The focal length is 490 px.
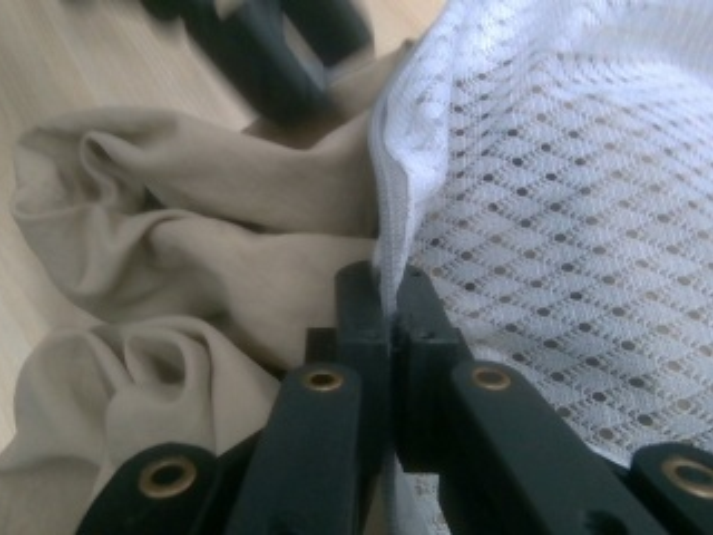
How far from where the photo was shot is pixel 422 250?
0.503 ft

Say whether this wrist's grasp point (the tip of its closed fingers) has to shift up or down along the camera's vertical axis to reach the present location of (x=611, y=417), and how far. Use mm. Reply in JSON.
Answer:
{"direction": "down", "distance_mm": 38}

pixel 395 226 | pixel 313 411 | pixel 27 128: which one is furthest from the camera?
pixel 27 128

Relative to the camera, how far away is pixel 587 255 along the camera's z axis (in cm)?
15.4

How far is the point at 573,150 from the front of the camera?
0.546 feet

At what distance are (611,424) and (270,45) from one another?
14.6 cm

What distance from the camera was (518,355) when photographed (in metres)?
0.150

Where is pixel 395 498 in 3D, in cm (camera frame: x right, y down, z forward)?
(0.7, 4.0, 8.4)

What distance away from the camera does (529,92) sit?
6.59 inches

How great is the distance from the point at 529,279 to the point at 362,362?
90mm

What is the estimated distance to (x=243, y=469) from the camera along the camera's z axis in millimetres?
62

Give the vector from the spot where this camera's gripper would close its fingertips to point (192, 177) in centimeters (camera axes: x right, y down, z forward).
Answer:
(-5.6, -3.6, 4.2)

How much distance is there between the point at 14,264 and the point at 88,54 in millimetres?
108

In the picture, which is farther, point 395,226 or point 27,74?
point 27,74

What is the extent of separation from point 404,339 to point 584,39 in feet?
0.515

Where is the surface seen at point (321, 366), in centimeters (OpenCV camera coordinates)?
(-0.5, 1.5, 7.3)

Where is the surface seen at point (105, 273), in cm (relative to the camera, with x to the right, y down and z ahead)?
(-8.3, 0.2, 15.6)

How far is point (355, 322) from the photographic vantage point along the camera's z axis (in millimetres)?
84

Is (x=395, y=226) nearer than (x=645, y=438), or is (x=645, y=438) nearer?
(x=395, y=226)

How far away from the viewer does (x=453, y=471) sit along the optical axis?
0.071m

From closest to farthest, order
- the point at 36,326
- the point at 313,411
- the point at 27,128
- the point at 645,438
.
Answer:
the point at 313,411
the point at 645,438
the point at 36,326
the point at 27,128

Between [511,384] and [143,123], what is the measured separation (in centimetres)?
14.5

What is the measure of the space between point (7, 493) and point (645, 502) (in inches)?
6.89

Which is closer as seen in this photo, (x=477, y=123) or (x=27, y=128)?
(x=477, y=123)

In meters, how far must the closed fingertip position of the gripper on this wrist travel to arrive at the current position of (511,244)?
0.062

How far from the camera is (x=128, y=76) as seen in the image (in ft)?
0.720

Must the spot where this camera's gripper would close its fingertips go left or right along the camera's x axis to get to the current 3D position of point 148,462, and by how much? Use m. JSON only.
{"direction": "left", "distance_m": 0.028}
